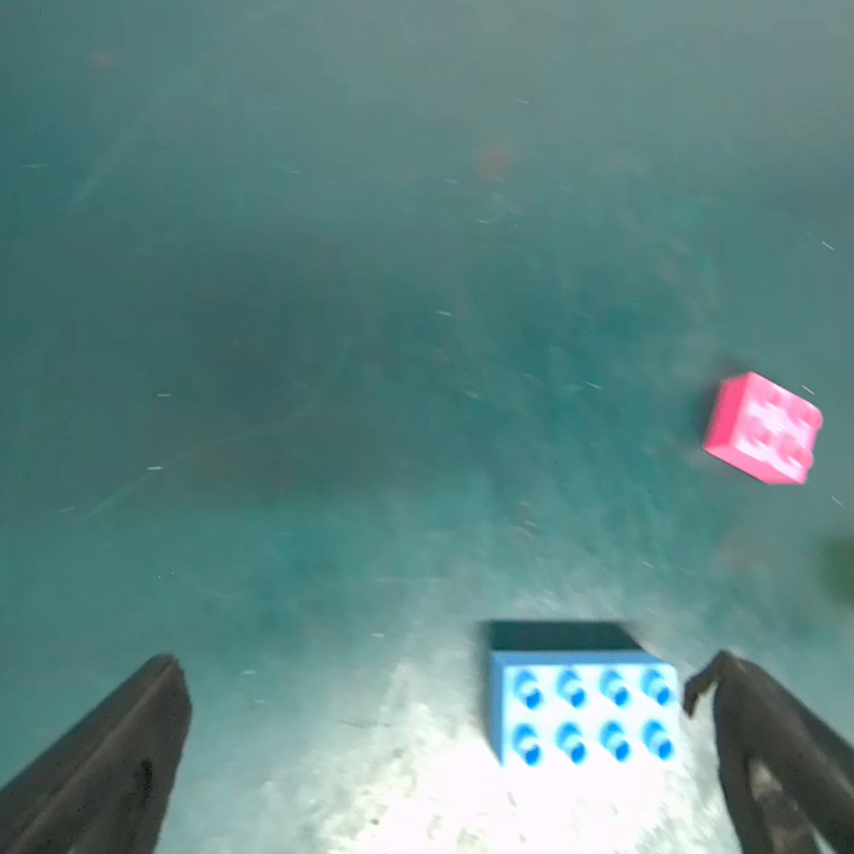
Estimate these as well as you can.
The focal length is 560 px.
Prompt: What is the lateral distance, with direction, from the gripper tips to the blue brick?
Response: 4.7 centimetres to the right

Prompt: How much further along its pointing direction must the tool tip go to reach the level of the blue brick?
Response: 5.9 centimetres

